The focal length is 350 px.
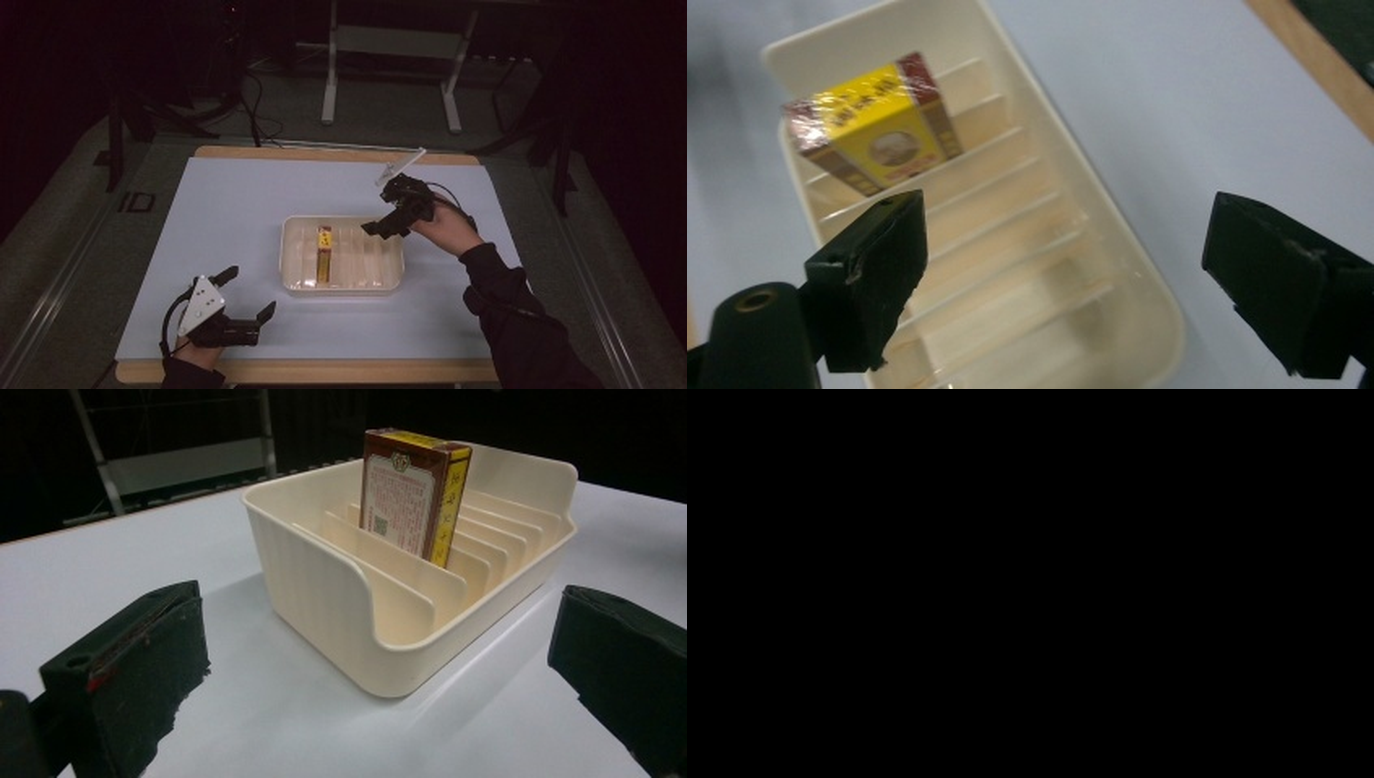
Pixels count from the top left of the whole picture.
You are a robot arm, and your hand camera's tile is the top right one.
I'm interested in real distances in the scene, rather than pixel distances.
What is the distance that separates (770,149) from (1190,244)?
0.32 metres

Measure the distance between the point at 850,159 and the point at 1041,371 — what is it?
167mm

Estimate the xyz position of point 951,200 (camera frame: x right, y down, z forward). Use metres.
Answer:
(-0.044, 0.003, 0.199)

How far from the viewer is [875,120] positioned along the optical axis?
0.458 feet

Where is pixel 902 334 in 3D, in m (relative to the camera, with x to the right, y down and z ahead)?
(-0.077, 0.085, 0.212)

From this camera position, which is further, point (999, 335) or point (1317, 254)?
point (999, 335)

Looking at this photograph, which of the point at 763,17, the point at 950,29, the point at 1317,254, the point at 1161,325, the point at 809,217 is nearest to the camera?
the point at 1317,254

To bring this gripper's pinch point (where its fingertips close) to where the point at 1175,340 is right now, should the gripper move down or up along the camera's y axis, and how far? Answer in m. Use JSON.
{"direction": "down", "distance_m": 0.055}

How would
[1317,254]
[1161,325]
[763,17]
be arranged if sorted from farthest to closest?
[763,17] → [1161,325] → [1317,254]

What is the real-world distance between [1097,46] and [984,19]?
0.454ft

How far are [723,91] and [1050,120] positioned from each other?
0.28 meters

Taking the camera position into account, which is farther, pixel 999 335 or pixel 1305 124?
pixel 1305 124

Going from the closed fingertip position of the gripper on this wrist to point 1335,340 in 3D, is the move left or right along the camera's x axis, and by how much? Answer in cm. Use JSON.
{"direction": "right", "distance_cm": 4.6}

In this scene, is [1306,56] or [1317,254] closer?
[1317,254]

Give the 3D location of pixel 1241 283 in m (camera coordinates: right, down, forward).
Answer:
(0.048, 0.020, 0.080)

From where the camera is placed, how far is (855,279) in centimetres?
6.3

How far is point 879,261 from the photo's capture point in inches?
2.78

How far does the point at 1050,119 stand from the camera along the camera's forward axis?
178 millimetres

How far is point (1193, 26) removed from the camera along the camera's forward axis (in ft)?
1.03

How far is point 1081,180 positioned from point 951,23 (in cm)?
13.1

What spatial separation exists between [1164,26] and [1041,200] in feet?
0.73

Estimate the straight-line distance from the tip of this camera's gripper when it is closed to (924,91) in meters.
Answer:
0.08

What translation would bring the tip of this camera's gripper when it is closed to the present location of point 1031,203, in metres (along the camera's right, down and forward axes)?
(-0.008, -0.001, 0.087)

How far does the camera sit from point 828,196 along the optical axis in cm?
21.5

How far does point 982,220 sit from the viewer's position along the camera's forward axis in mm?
205

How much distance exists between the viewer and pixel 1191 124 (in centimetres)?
28.1

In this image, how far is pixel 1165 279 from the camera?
242 mm
